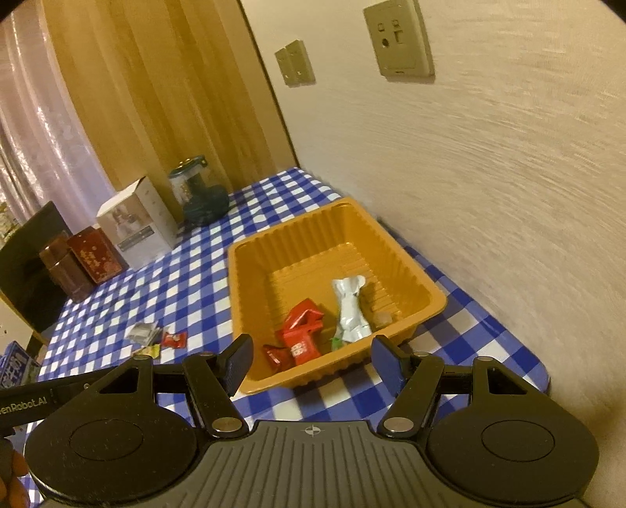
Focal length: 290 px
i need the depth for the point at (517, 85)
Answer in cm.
14 cm
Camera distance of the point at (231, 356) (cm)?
10 cm
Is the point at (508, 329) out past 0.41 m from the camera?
no
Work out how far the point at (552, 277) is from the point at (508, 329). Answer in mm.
107 mm
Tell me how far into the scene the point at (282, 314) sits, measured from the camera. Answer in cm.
41 cm
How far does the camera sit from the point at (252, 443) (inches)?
2 in
